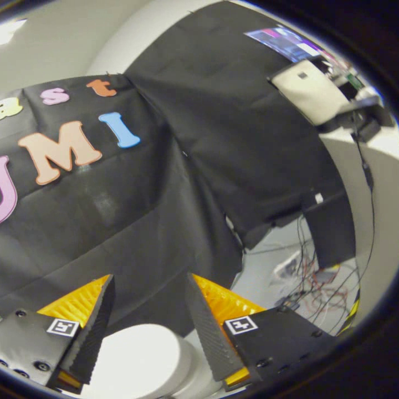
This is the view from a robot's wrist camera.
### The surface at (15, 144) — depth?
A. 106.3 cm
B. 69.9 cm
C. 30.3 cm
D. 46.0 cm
D

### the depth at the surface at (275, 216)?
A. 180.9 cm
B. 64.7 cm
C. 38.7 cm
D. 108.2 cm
D

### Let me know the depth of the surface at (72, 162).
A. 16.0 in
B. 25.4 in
B

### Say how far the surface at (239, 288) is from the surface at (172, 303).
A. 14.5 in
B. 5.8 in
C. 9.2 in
A

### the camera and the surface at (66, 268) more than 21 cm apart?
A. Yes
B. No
A

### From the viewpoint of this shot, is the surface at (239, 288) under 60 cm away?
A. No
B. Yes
A

